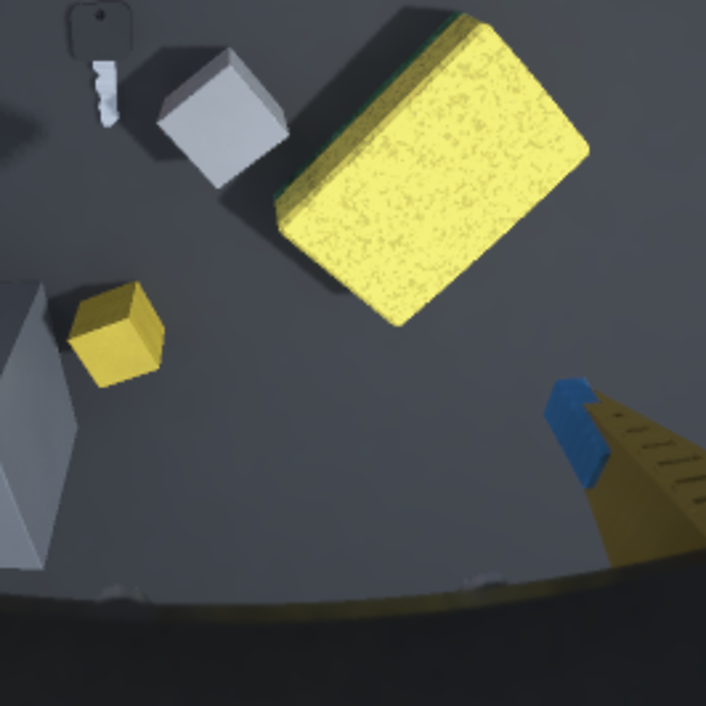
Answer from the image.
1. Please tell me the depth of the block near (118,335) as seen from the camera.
From where the picture was taken, the block near (118,335) is about 26.2cm away.
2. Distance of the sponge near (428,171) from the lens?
The distance from the camera to the sponge near (428,171) is 24.0cm.
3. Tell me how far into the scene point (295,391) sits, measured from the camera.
The distance from the camera to point (295,391) is 33.2cm.
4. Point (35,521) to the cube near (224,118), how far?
Measured point to point, point (35,521) and the cube near (224,118) are 17.6cm apart.
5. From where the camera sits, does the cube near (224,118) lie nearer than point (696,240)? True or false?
true
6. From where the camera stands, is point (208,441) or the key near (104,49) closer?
For point (208,441) versus the key near (104,49), closer to the camera is the key near (104,49).
